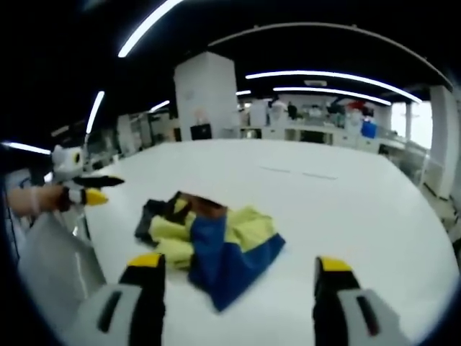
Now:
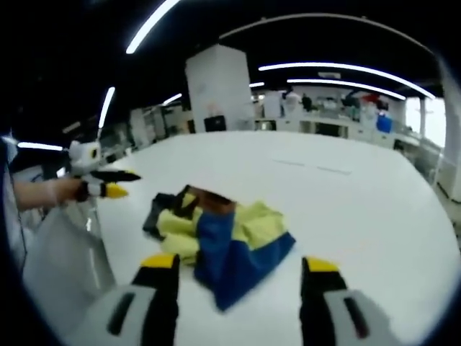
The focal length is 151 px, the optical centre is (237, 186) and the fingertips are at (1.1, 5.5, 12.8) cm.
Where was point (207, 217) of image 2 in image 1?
[199, 221]
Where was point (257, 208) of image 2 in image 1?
[247, 212]
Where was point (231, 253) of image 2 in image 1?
[224, 255]
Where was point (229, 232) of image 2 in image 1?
[222, 235]
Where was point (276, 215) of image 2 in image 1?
[266, 219]
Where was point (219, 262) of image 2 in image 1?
[213, 264]
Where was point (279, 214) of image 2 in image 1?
[268, 217]
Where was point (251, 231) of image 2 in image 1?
[242, 233]
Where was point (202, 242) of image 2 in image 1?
[196, 246]
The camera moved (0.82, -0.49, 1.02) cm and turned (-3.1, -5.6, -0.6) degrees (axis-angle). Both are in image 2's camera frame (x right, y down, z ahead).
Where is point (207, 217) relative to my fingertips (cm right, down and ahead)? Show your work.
Match in image 1: (199, 221)
Lens distortion: small
Without the rotation = (199, 221) rotated by (3.1, 5.6, 0.6) degrees = (214, 212)
Shift in x = 214 - 207 = 7 px, too small to triangulate
Estimated depth ≈ 20.4 cm
Right of the camera ≈ -4.2 cm
Down from the camera ≈ 4.3 cm
Offset = (right, down, depth) - fingertips = (-4.2, 4.3, 20.4) - (1.1, 5.5, 12.8) = (-5.3, -1.2, 7.6) cm
Would closing now pinch that exact spot? no
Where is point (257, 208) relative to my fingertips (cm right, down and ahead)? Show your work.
Match in image 1: (247, 212)
Lens distortion: small
Without the rotation = (247, 212) rotated by (3.1, 5.6, 0.6) degrees = (262, 204)
Shift in x = 262 - 257 = 5 px, too small to triangulate
Estimated depth ≈ 25.7 cm
Right of the camera ≈ 3.5 cm
Down from the camera ≈ 3.9 cm
Offset = (right, down, depth) - fingertips = (3.5, 3.9, 25.7) - (1.1, 5.5, 12.8) = (2.4, -1.6, 12.9) cm
Would closing now pinch that exact spot? no
